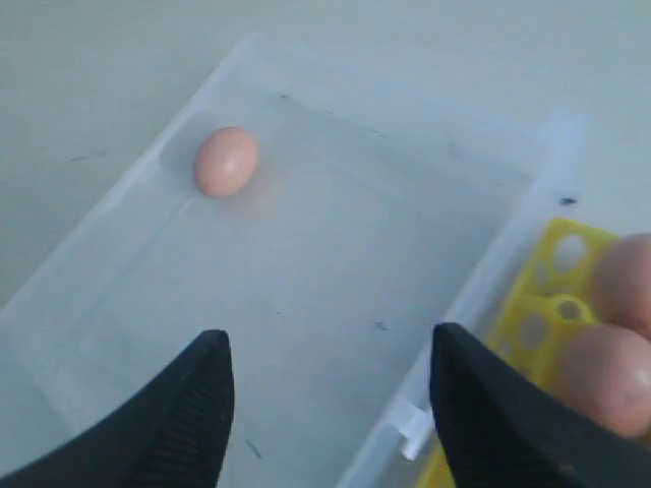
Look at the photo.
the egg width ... 4.4 centimeters.
